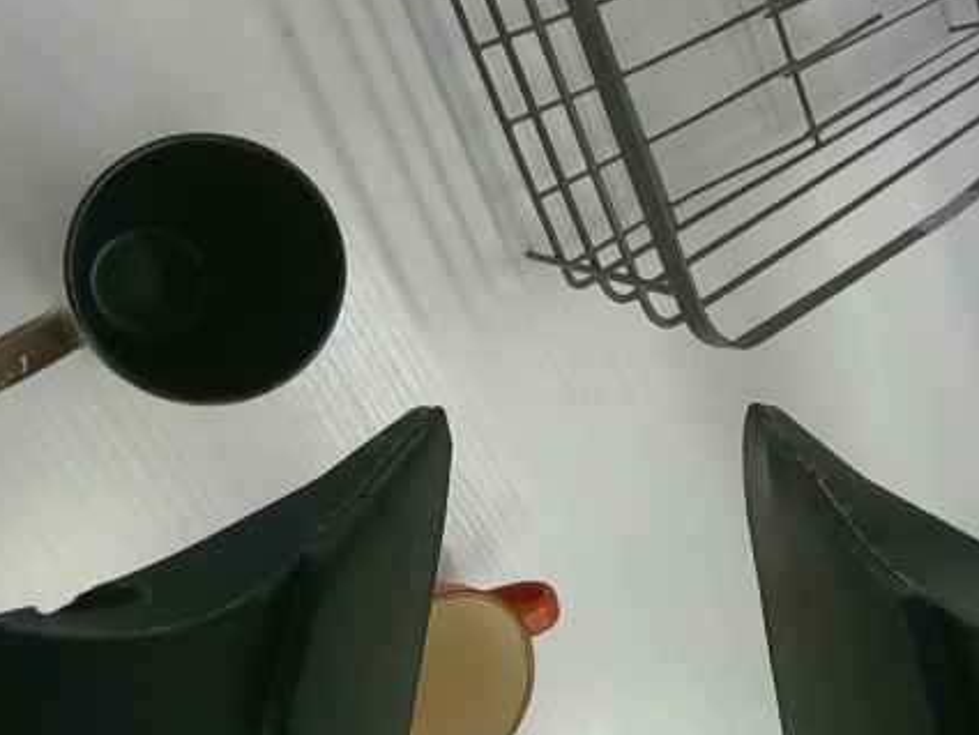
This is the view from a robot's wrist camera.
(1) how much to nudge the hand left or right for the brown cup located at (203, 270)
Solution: 12.9 cm left
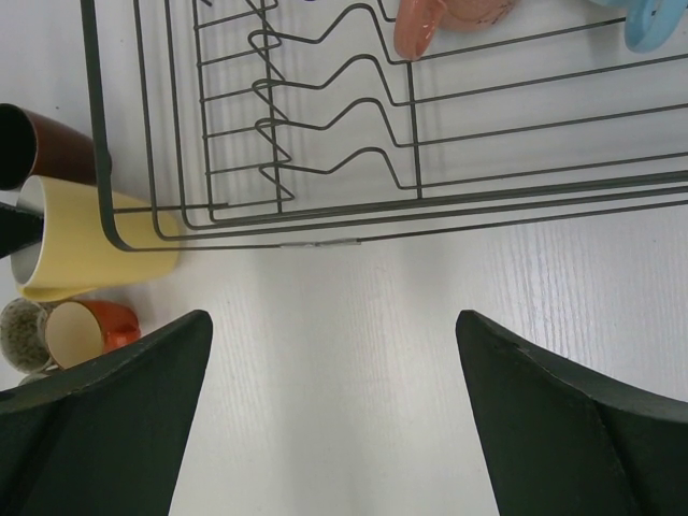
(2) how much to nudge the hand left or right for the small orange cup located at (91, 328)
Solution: 20.7 cm left
